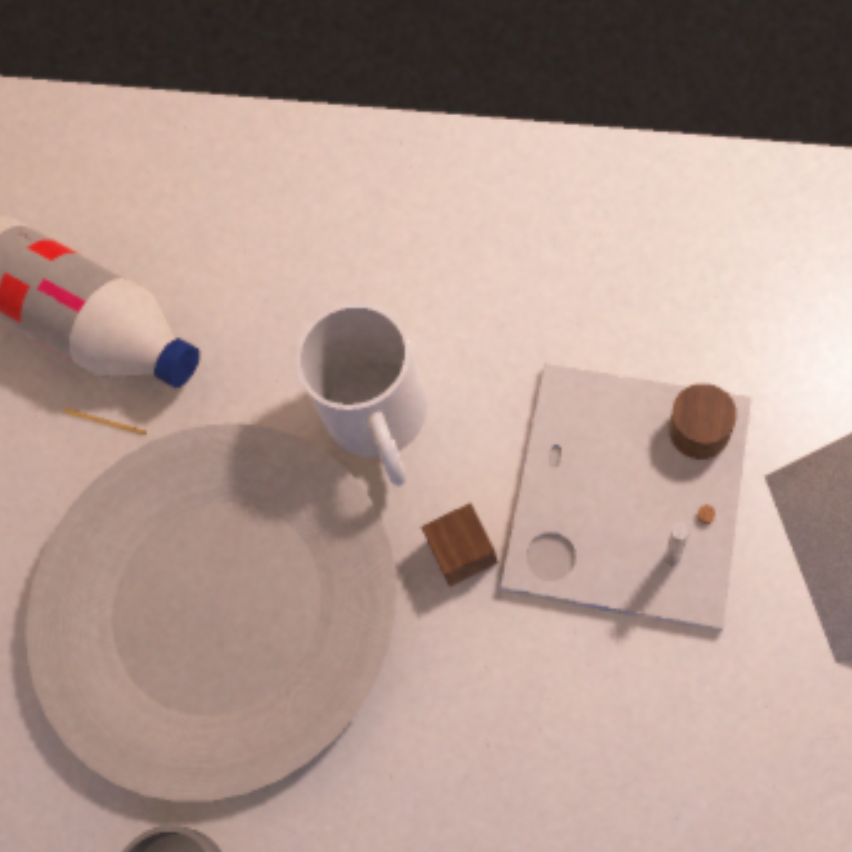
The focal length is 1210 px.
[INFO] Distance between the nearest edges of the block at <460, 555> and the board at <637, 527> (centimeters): 0.5 cm
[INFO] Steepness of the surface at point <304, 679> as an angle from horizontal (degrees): 18°
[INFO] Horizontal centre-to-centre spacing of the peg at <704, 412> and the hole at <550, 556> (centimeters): 12.5 cm
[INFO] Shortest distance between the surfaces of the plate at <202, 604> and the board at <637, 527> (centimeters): 6.3 cm
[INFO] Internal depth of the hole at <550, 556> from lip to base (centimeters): 0.5 cm
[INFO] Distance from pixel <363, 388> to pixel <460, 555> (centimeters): 14.1 cm
